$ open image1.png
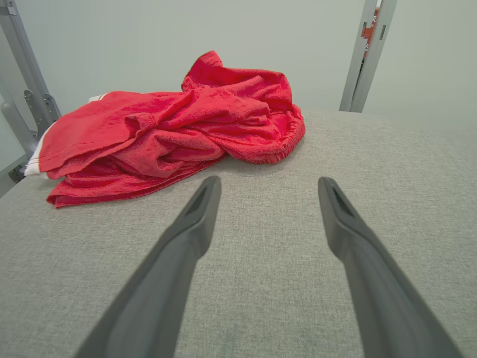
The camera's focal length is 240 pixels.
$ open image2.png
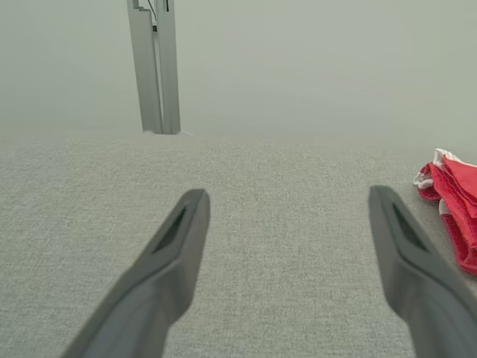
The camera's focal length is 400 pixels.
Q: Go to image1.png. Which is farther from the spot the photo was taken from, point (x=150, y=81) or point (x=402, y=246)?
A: point (x=150, y=81)
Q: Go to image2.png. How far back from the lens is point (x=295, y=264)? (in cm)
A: 29.0
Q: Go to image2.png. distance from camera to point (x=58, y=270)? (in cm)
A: 28.0
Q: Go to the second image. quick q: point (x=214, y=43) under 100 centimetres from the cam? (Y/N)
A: Y
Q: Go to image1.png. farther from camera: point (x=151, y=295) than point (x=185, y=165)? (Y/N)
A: N
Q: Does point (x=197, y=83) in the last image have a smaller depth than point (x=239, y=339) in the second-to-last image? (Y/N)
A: N
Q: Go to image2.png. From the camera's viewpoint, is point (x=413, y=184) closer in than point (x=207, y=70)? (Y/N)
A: Y
